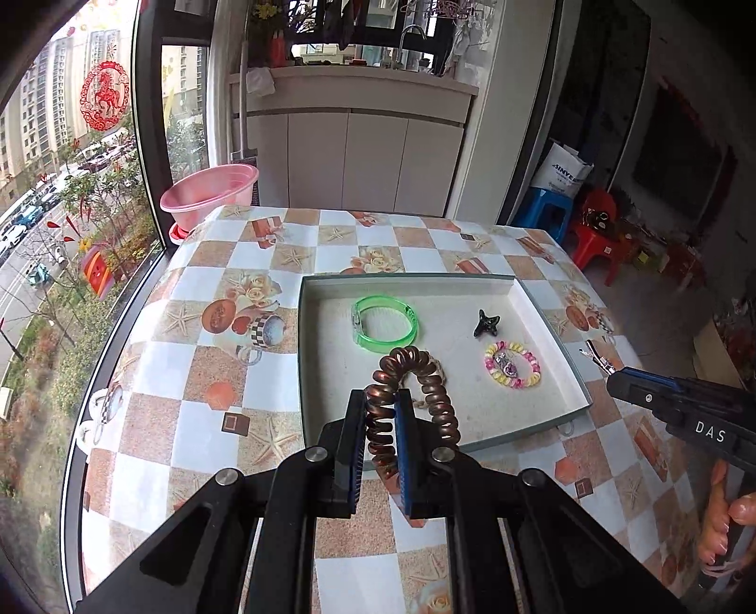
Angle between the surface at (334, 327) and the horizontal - 1°
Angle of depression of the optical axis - 45°
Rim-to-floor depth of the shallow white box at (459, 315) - 27mm
